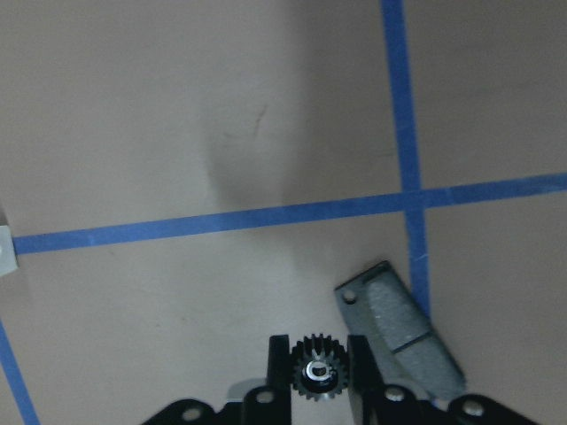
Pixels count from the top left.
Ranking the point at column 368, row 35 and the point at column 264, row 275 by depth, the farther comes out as the point at column 264, row 275.
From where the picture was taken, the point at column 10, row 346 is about 223 mm away.
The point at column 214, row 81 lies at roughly 188 mm from the camera.
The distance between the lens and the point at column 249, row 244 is 204 mm.
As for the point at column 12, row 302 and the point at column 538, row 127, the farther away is the point at column 12, row 302.
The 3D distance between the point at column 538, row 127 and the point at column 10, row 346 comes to 290 mm.
